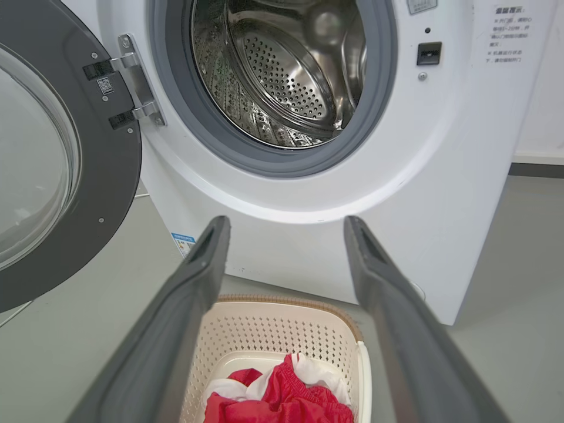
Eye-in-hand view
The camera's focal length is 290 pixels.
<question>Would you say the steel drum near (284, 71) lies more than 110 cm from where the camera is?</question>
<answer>no</answer>
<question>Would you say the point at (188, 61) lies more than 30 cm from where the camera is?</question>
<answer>yes</answer>
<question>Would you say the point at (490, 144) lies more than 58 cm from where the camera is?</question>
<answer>no</answer>
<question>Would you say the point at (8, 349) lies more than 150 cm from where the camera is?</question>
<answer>no</answer>
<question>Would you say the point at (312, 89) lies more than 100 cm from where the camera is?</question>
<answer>no</answer>
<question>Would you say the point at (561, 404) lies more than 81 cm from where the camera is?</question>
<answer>no</answer>
